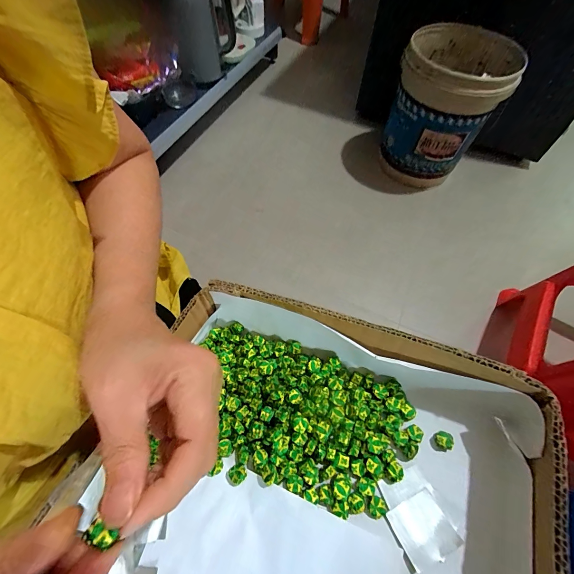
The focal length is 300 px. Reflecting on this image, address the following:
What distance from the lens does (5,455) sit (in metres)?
0.15

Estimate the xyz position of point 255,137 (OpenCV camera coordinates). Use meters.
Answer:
(-0.107, -0.513, 1.021)

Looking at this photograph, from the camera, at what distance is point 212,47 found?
3.114ft

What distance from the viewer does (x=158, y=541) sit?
0.21 metres

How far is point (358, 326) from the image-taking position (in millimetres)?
236

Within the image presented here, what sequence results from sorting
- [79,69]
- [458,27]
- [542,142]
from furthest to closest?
[542,142]
[458,27]
[79,69]

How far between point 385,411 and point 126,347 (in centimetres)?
20.1

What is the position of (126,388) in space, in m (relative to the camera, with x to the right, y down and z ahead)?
(-0.081, 0.051, 0.151)

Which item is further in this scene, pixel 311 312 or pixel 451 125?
pixel 451 125

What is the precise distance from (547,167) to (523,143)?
117 mm

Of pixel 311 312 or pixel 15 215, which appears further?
pixel 311 312

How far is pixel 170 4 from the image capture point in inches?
33.90

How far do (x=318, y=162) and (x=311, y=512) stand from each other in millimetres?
936

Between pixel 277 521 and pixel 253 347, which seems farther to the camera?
pixel 253 347

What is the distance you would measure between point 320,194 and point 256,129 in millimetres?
346

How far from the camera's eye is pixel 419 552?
194 millimetres

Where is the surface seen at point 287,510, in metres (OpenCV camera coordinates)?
(0.001, 0.160, 0.214)

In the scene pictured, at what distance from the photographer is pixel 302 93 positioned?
1258mm

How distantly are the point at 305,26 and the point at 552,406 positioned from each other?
71.94 inches

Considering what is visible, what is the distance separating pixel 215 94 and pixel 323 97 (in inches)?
18.13

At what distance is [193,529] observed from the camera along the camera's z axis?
0.709 feet

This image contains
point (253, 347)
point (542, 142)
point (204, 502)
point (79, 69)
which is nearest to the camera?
point (79, 69)

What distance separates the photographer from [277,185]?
0.93 meters
